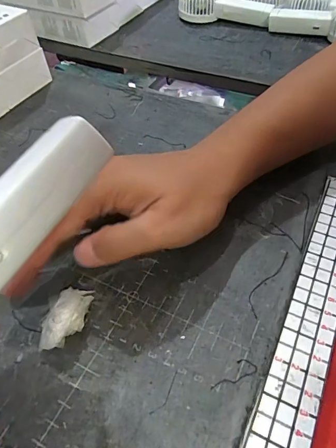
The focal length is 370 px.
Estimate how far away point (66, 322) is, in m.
0.22
